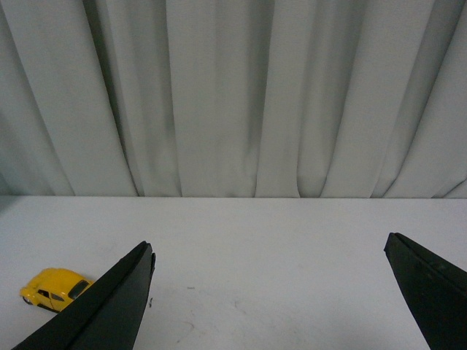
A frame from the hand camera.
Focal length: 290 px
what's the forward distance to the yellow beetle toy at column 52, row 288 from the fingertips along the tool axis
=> About 163mm
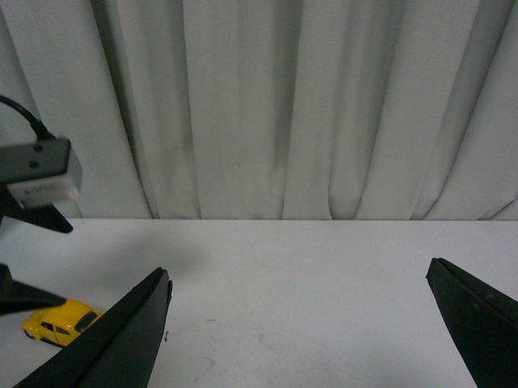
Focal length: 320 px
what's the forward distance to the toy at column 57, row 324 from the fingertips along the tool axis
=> About 158mm
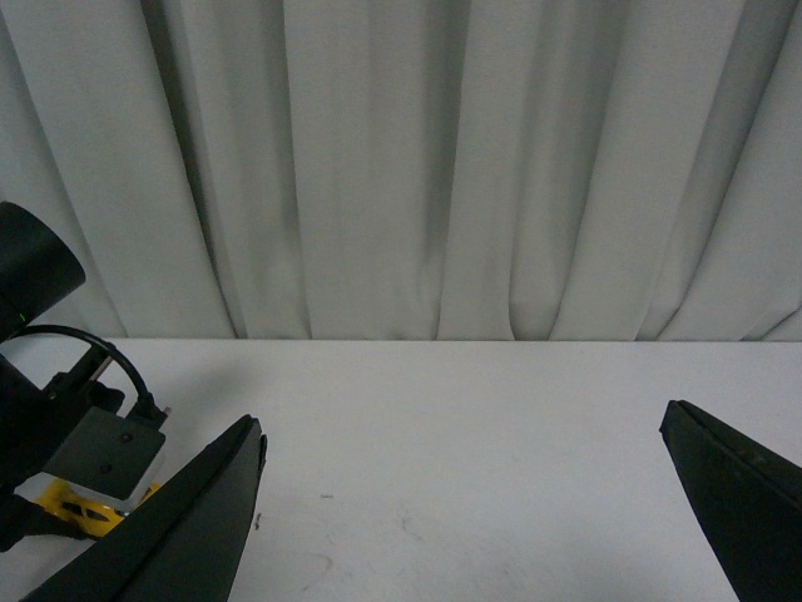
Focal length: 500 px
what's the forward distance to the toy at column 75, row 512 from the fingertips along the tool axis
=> About 159mm
